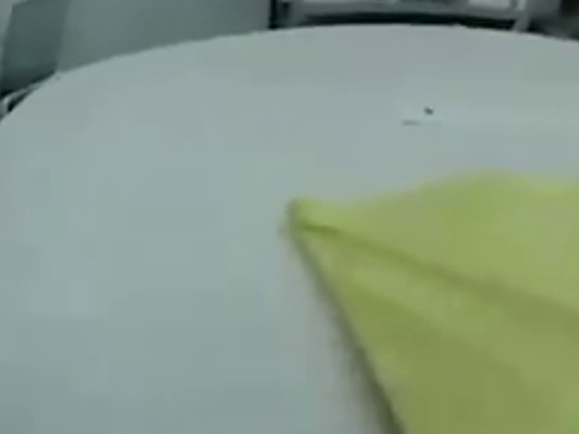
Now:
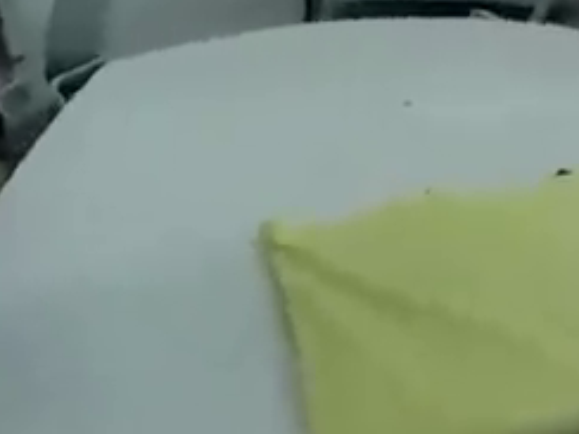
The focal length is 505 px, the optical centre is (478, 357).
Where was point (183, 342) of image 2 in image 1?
out of view
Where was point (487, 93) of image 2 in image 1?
[516, 103]
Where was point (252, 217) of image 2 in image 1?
[236, 269]
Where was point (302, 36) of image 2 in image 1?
[282, 39]
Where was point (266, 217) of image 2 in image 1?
[259, 269]
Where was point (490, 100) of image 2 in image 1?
[523, 111]
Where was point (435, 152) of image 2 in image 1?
[484, 174]
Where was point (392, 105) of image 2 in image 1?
[407, 112]
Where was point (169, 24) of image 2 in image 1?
[129, 41]
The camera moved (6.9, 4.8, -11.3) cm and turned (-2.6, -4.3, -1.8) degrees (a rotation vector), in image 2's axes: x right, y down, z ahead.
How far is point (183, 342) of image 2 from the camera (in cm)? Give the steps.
Match in image 1: out of view, so can't triangulate
Estimated depth ≈ 24.3 cm
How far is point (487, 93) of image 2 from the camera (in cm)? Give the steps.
Match in image 1: (516, 103)
Lens distortion: too large to triangulate
Estimated depth ≈ 55.9 cm
